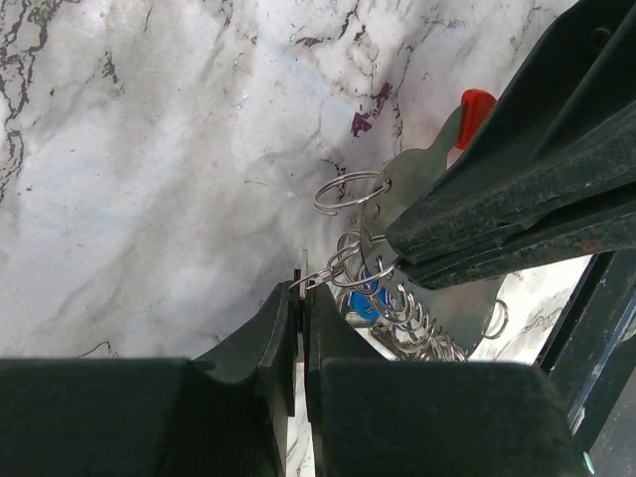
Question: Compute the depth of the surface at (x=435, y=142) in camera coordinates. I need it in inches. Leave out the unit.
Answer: 6

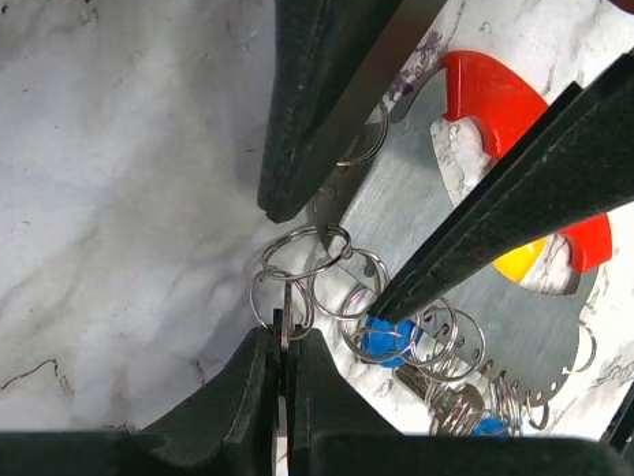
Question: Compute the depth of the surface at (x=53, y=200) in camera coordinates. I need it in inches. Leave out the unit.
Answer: 5

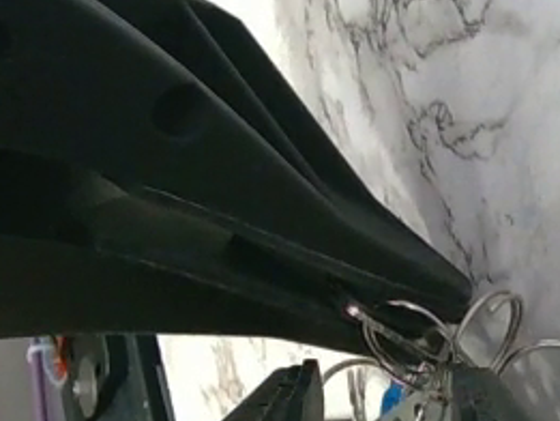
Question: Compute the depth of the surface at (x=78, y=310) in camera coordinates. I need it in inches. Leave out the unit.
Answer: 5

